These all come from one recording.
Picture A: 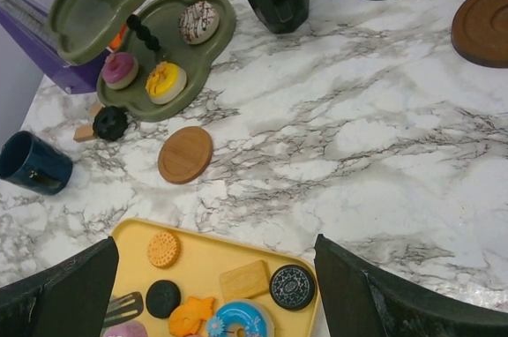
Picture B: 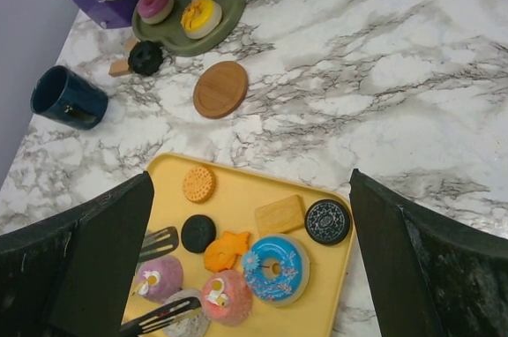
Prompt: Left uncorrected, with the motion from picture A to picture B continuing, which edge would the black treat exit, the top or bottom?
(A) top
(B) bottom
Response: (A)

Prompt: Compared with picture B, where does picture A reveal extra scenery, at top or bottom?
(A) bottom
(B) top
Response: (B)

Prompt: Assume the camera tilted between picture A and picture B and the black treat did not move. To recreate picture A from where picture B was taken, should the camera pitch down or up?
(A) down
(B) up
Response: (B)

